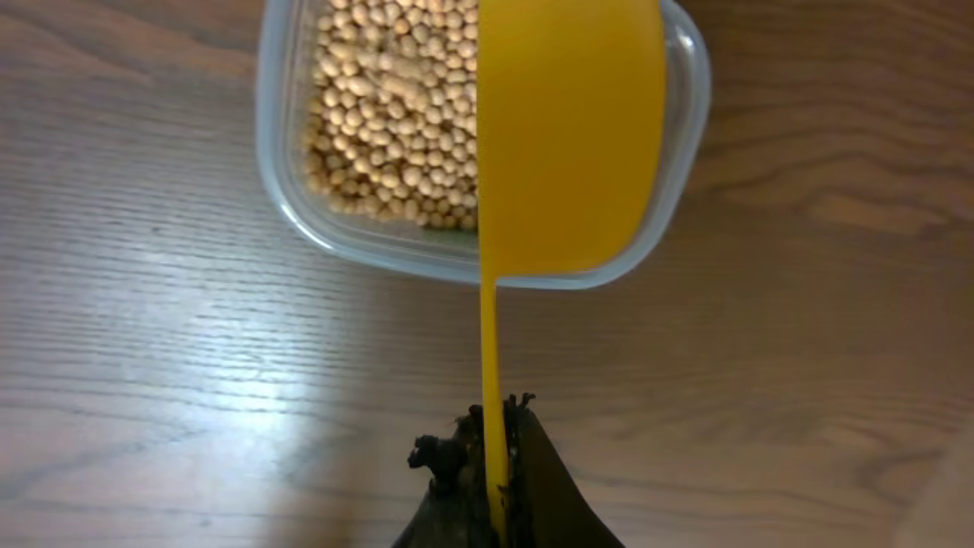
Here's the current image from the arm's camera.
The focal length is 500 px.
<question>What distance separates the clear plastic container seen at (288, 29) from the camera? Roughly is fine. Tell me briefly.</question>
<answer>It's roughly 152 millimetres from the lens.</answer>
